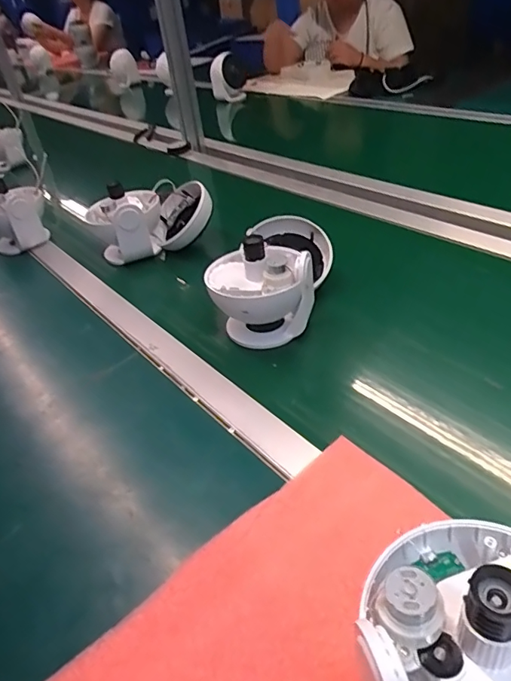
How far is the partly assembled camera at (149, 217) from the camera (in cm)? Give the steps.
Edges: (91, 230), (211, 198)
Actual size ≈ 19.6 cm
Size in pixels = √((211 − 91)² + (230 − 198)²) = 124 px
Focal length ≈ 510 px
Distance from the camera = focal length × actual size / size in pixels = 510 × 19.6 / 124 = 80.6 cm
